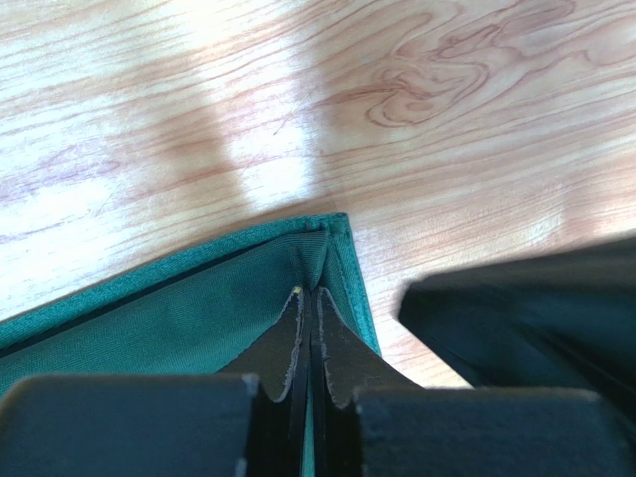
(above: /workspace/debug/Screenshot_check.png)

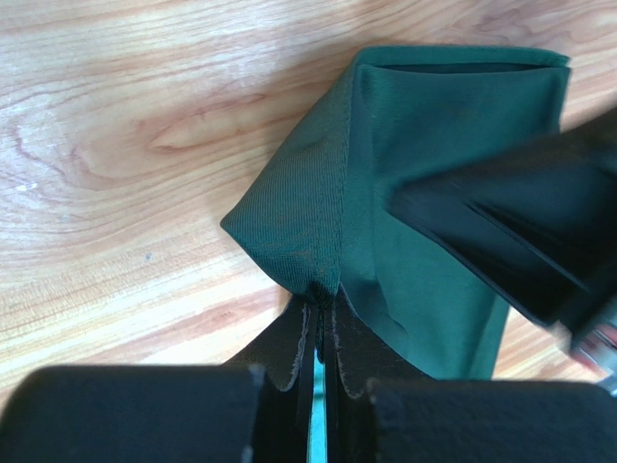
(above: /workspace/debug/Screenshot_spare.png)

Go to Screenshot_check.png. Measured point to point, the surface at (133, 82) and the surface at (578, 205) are 17.7 centimetres apart.
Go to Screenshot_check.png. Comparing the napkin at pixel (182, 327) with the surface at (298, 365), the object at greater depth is the napkin at pixel (182, 327).
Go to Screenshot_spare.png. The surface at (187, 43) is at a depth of 15.1 centimetres.
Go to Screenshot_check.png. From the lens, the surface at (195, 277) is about 14.5 centimetres away.
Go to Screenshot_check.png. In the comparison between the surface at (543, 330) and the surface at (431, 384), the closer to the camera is the surface at (543, 330).
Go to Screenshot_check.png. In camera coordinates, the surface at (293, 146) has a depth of 14.0 centimetres.
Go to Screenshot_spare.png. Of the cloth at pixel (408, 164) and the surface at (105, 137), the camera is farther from the cloth at pixel (408, 164).
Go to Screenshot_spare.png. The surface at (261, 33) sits 15.8 centimetres from the camera.
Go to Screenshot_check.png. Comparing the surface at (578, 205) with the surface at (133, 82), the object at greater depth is the surface at (578, 205).
